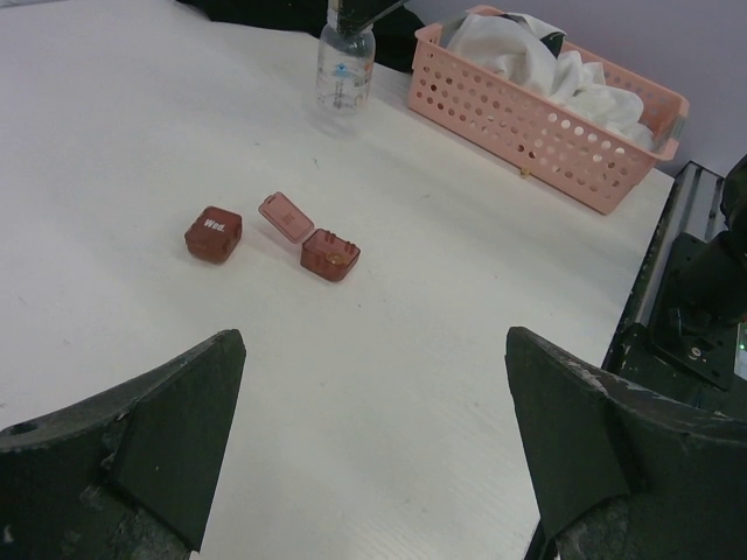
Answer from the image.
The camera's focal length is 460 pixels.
teleop here, will the closed box near 213,233 fit between the pads at 8 centimeters open? Reply YES or NO. YES
Which one is more distant from the lens: the open box near 330,254 or the pink basket near 549,128? Tell me briefly. That's the pink basket.
Identify whichever of the closed box near 213,233 and the white cloth near 525,58 lies farther from the camera. Tell me briefly. That would be the white cloth.
